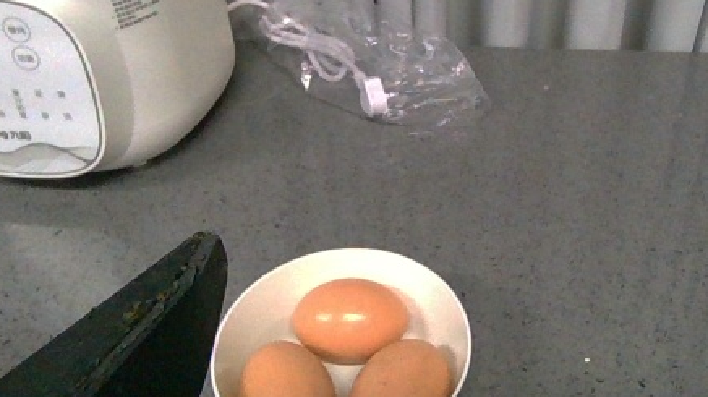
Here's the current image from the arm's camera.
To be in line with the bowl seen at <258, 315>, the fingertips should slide 91 mm to the left.
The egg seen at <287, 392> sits 216 mm from the gripper's fingertips.
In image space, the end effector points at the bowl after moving down.
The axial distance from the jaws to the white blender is 282 mm.
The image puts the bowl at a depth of 321 mm.
